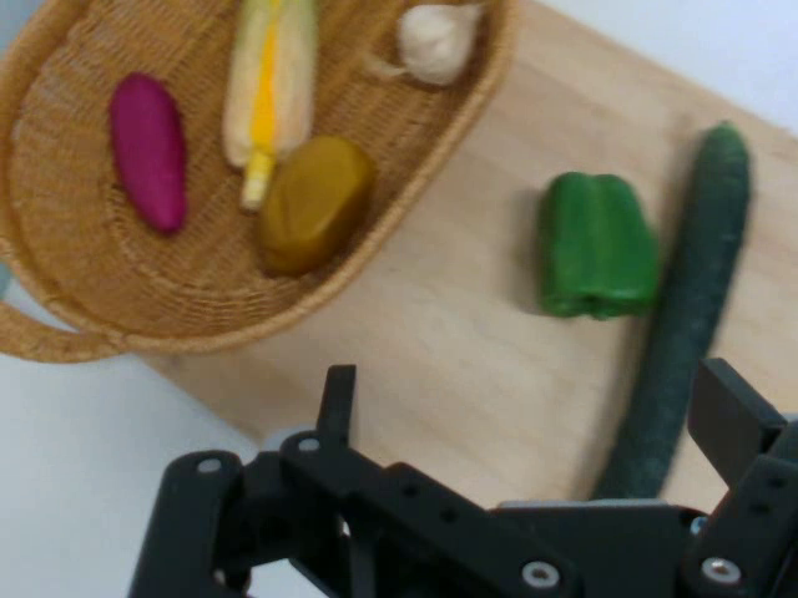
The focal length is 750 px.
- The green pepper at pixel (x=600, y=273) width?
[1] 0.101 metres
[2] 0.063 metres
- 2
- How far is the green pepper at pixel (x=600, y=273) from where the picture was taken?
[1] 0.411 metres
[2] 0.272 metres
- 1
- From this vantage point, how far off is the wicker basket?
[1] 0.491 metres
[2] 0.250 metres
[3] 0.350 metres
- 1
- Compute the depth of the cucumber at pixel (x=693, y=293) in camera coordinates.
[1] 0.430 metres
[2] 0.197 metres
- 1
